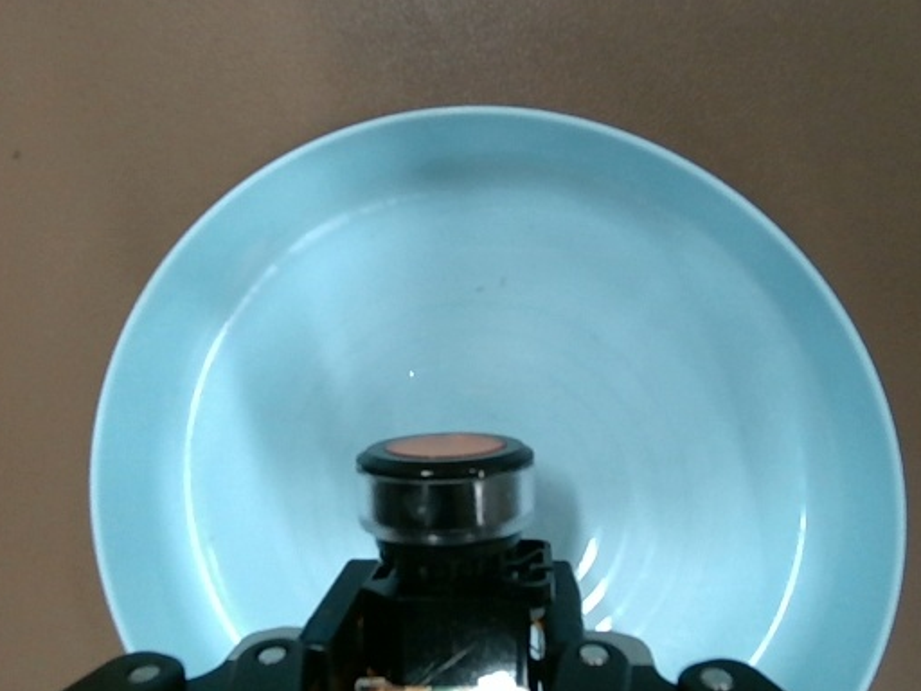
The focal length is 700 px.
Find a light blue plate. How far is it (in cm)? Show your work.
Position in the image: (531, 276)
Edges: (111, 369), (894, 437)
Size in the image = sqrt((894 - 111)**2 + (437 - 369)**2) = 786 px
Physical size ~ 17.7 cm
Distance from the camera = focal length * physical size / size in the image = 700 * 17.7 / 786 = 15.8 cm
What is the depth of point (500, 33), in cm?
16.5
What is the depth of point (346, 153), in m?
0.156
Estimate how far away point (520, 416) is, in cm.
16.8
